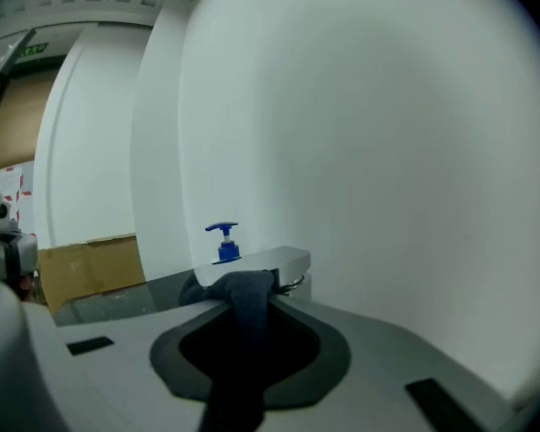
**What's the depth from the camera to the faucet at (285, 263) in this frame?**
~12.2 cm.

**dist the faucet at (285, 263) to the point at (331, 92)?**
~19.3 cm.

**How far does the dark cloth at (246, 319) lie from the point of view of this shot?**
~8.2 cm.

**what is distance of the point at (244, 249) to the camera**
~30.6 cm.

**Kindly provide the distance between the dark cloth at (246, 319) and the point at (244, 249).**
~22.8 cm.

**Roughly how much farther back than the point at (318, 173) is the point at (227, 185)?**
~14.4 cm.

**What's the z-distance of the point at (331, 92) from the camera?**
~14.6 cm.

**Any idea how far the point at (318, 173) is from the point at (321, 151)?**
~2.6 cm.

